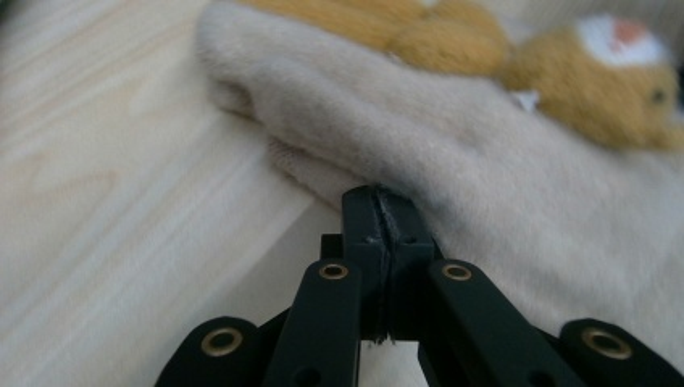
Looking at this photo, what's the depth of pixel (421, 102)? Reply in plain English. 102 millimeters, roughly.
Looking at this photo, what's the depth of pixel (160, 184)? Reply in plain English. 113 millimeters, roughly.
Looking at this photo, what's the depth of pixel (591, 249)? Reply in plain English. 97 millimeters, roughly.
